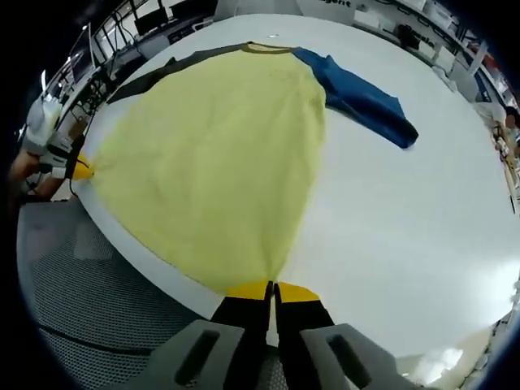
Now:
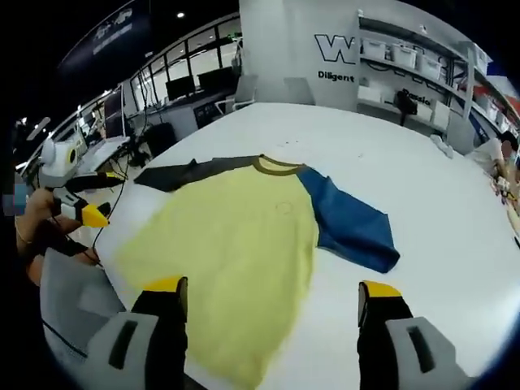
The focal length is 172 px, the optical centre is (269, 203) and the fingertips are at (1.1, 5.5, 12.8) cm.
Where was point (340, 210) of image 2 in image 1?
[347, 79]
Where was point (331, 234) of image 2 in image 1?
[340, 96]
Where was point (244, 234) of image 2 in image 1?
[233, 98]
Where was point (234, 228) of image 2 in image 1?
[221, 96]
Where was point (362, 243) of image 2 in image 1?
[379, 109]
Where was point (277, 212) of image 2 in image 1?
[272, 79]
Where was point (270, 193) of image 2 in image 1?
[262, 66]
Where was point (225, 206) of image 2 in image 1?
[210, 81]
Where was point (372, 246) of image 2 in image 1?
[389, 115]
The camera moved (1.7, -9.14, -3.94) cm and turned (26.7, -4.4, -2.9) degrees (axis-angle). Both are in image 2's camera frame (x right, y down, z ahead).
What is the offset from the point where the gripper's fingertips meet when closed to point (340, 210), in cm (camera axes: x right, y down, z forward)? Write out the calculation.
Match in image 1: (347, 79)
Lens distortion: too large to triangulate
Depth by eye: about 28.9 cm
Right of the camera: about 12.7 cm
Down from the camera: about 1.3 cm
Offset = (right, down, depth) - fingertips = (12.7, 1.3, 28.9) - (1.1, 5.5, 12.8) = (11.6, -4.2, 16.1) cm
Between the fingers? no
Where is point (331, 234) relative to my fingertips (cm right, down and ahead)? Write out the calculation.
Match in image 1: (340, 96)
Lens distortion: too large to triangulate
Depth by eye: about 25.7 cm
Right of the camera: about 9.8 cm
Down from the camera: about 4.9 cm
Offset = (right, down, depth) - fingertips = (9.8, 4.9, 25.7) - (1.1, 5.5, 12.8) = (8.7, -0.6, 12.9) cm
Between the fingers? no
